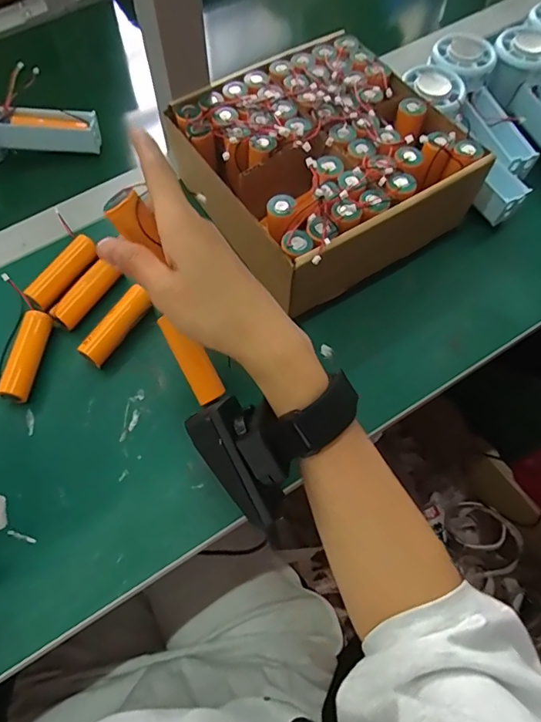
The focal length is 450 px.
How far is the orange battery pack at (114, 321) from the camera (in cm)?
36.4
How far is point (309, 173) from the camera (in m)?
0.344
